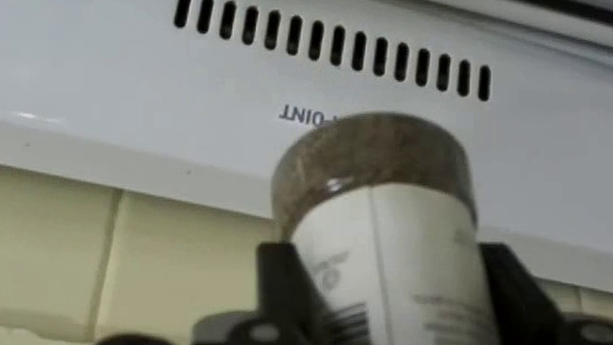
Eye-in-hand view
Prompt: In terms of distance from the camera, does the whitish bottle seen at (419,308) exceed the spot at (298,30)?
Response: no

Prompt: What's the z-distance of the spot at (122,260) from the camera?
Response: roughly 16 inches

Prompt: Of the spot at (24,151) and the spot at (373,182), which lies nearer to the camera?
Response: the spot at (373,182)

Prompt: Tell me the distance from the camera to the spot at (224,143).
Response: roughly 15 inches

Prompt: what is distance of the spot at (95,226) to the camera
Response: roughly 16 inches

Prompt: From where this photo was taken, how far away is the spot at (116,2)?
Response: roughly 15 inches

